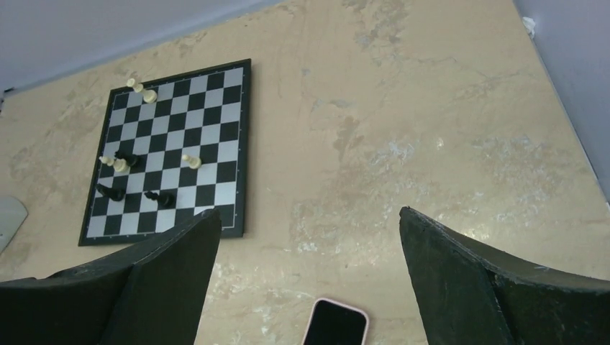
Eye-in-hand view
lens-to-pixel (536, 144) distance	404 mm
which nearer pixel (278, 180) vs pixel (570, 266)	Pixel (570, 266)
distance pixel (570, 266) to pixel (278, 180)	389 mm
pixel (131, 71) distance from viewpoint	665 mm
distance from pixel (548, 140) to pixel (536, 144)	15 mm
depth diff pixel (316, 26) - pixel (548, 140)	161 mm
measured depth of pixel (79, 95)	689 mm
